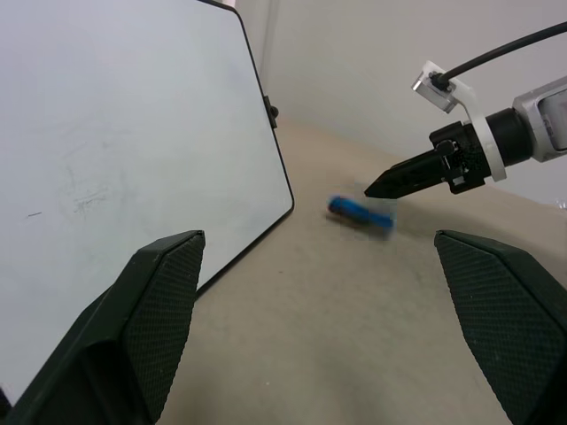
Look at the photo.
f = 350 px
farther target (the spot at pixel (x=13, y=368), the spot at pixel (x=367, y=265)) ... the spot at pixel (x=367, y=265)
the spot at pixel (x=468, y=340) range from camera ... 0.087 metres
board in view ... yep
